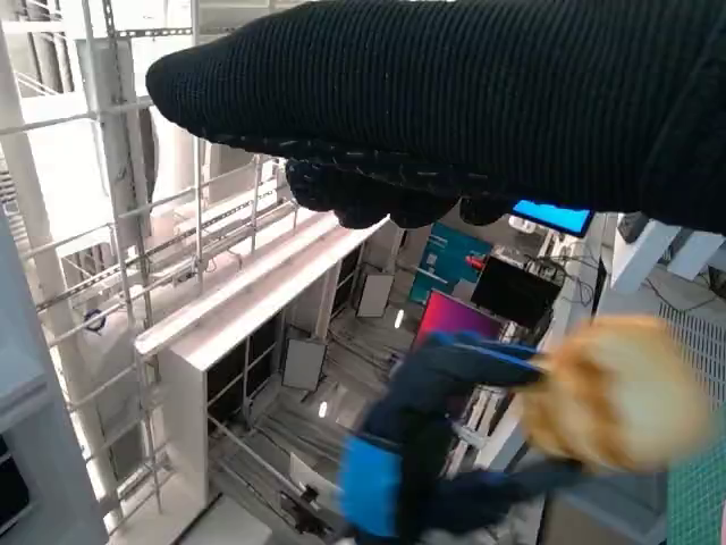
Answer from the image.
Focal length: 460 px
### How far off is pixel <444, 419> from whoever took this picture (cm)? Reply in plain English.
The camera is separated from pixel <444, 419> by 21.9 cm.

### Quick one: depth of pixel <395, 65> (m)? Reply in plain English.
Seen from the camera, pixel <395, 65> lies at a depth of 0.071 m.

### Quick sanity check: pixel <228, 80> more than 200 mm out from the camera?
no

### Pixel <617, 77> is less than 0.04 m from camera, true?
no

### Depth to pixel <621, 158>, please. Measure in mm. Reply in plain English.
The distance from the camera to pixel <621, 158> is 67 mm.

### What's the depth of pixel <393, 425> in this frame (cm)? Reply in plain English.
From the lens, pixel <393, 425> is about 21.0 cm away.

